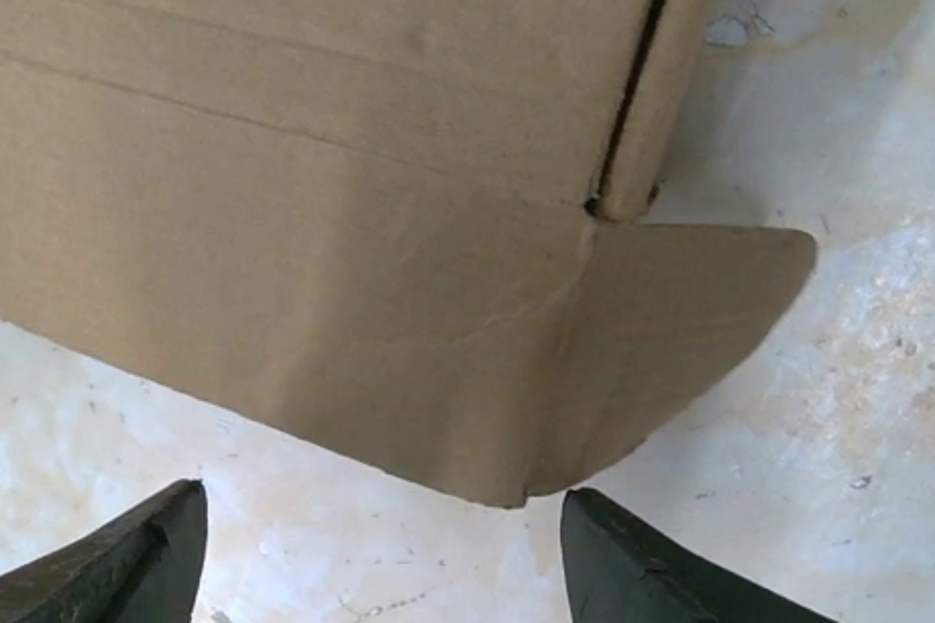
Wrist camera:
- How far away along the pointing direction is the cardboard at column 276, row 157 from the gripper fingertips? Round it.
- 3 centimeters or so.
- right shift needed to reach the cardboard?
- No
